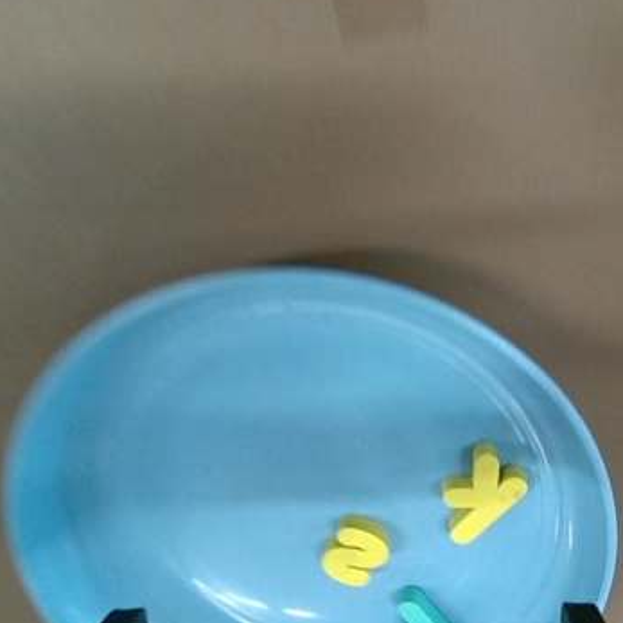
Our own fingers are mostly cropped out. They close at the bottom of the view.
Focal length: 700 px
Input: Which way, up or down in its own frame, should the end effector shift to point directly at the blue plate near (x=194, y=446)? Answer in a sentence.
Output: To aim directly at the blue plate near (x=194, y=446), the end effector must shift, in its own frame, up.
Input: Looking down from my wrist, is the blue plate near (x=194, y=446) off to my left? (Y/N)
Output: Y.
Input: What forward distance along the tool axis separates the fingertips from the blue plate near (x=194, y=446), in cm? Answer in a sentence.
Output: Projected onto the approach axis, the distance from the fingertips to the blue plate near (x=194, y=446) comes to 7.2 centimeters.
